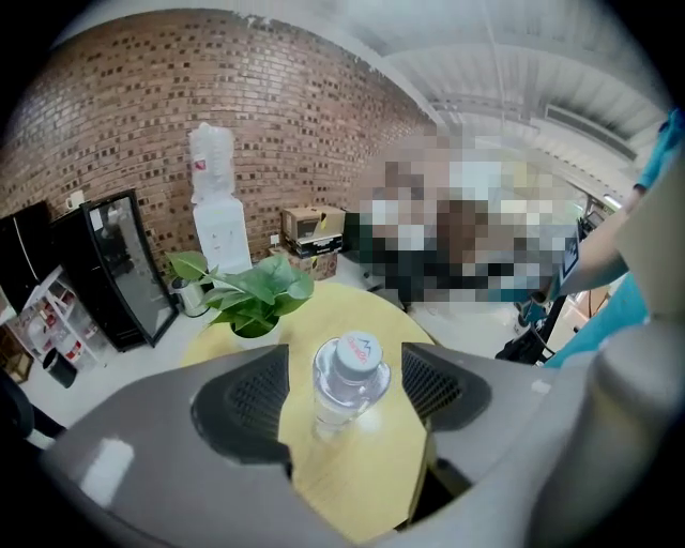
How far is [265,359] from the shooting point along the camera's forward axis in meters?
0.06

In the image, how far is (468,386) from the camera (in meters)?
0.04

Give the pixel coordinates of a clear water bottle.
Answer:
[348,384]

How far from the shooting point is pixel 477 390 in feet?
0.11

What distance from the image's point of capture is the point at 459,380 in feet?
0.14

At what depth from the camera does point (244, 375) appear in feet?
0.16
